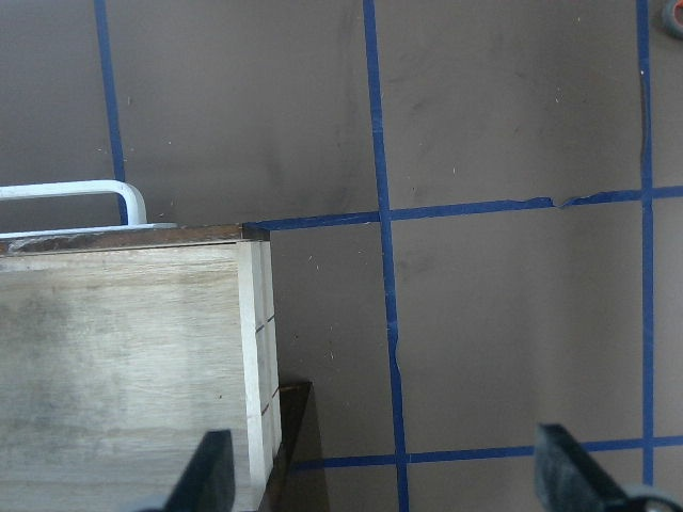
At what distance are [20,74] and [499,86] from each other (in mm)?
438

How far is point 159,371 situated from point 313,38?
1.012 ft

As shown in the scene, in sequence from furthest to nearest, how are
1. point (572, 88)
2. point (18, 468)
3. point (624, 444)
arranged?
point (624, 444) > point (572, 88) > point (18, 468)

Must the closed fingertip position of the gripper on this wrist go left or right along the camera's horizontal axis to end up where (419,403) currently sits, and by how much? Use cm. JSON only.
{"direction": "right", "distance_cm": 6.2}

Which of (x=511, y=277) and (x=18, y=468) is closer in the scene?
(x=18, y=468)

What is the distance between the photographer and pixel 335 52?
44.2 centimetres

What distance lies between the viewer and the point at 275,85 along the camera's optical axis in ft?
1.469

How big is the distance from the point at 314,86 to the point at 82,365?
29.7cm

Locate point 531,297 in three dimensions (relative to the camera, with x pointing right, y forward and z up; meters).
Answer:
(0.177, 0.463, -0.037)

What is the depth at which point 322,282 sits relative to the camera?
1.538ft

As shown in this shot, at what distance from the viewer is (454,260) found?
18.17 inches

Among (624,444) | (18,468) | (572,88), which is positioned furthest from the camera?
(624,444)

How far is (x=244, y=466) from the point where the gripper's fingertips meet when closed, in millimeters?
232

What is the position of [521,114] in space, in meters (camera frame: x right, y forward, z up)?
(0.160, 0.443, 0.128)

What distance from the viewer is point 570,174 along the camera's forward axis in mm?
448

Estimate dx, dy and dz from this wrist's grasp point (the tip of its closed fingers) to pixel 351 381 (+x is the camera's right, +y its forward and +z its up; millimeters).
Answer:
(-4, 319, -62)

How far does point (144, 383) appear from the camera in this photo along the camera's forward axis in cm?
35.7

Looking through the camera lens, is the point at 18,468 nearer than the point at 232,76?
Yes

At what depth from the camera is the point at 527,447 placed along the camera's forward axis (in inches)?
18.94

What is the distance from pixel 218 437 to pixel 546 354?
15.88 inches

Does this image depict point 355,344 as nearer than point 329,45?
No

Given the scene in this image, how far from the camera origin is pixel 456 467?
486 mm

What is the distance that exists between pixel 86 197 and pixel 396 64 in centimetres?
31.3

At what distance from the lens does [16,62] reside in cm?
45.4

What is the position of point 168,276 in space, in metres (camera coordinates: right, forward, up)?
(-0.124, 0.353, -0.013)

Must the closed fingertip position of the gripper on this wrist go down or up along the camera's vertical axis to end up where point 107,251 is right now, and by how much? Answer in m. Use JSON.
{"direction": "up", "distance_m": 0.062}

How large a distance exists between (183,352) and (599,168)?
0.387m
